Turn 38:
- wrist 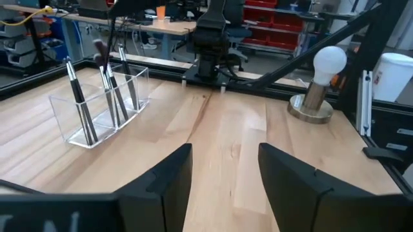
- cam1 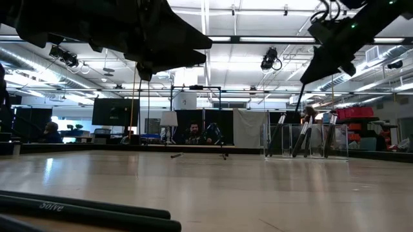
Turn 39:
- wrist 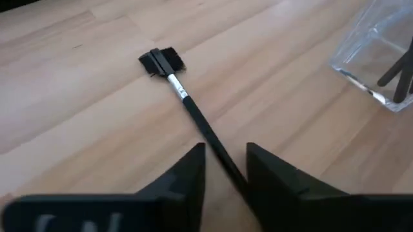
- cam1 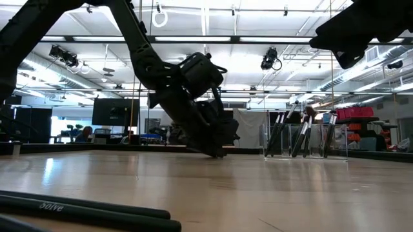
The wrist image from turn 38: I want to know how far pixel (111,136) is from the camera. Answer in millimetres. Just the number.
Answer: 348
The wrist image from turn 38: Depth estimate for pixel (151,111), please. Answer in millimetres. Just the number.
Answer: 431
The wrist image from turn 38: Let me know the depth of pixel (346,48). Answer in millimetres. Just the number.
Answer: 460
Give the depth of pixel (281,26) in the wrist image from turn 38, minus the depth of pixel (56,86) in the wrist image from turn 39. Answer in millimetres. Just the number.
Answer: 3434
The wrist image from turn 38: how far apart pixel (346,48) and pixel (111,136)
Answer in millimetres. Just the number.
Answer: 516
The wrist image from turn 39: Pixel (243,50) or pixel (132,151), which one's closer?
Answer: pixel (132,151)
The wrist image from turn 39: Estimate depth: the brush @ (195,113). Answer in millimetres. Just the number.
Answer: 97
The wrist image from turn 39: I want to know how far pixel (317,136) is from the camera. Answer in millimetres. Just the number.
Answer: 94
